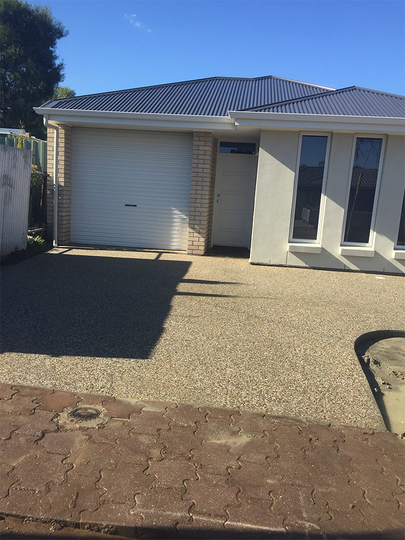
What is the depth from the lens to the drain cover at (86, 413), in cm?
353.1
